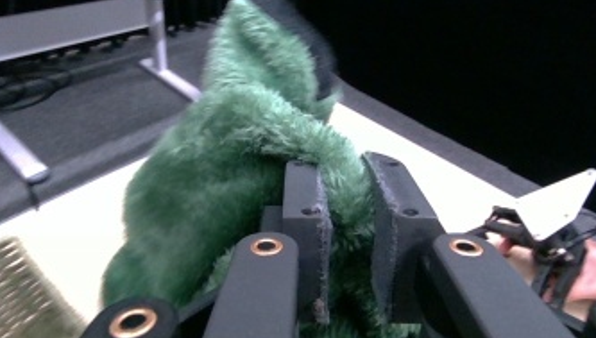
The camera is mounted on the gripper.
- In three-dimensional space, how far apart are the point at <518, 249> and the point at <342, 254>?
(A) 49.1cm
(B) 24.6cm
- (A)
- From the camera's point of view, is the point at <131, 122> or the point at <518, 249> farther away?
(A) the point at <131, 122>
(B) the point at <518, 249>
- (A)
- what depth is the point at <473, 222> at
(A) 55.5cm
(B) 122.1cm
- (A)
- What distance is the point at <566, 47> from the camera at?
(A) 100.7cm
(B) 141.6cm
- (A)
- Please tell me whether the point at <537, 102> or the point at <342, 254> is farther from the camera.
(A) the point at <537, 102>
(B) the point at <342, 254>
- (A)
- Tell me the distance from the camera to the point at <487, 170>.
(A) 66.9cm
(B) 35.6cm
(C) 125.6cm
(D) 235.8cm
- (C)
